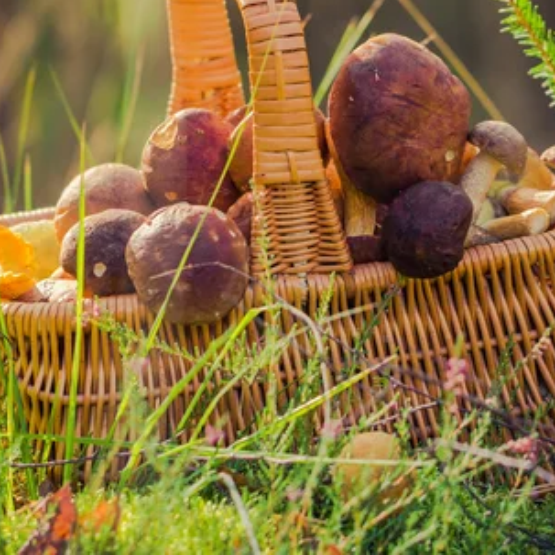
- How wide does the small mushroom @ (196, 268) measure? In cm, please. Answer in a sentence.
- Measured across, the small mushroom @ (196, 268) comes to 6.8cm.
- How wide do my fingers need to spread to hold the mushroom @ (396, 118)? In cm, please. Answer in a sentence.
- The physical width of the mushroom @ (396, 118) comes out to 8.2cm.
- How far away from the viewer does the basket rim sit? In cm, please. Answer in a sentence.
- The picture puts the basket rim at a depth of 87.1cm.
